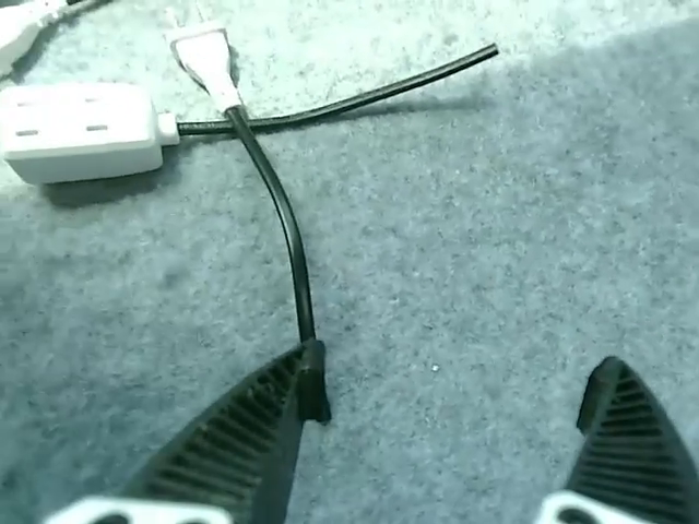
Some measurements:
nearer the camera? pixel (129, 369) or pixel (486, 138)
pixel (129, 369)
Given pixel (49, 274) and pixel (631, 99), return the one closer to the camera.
pixel (49, 274)
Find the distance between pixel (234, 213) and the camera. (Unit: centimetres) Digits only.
18.5
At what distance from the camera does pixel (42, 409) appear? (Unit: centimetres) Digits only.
15.9
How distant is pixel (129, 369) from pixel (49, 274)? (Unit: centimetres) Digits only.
4.5
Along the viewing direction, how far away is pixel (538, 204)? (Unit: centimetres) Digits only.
19.6
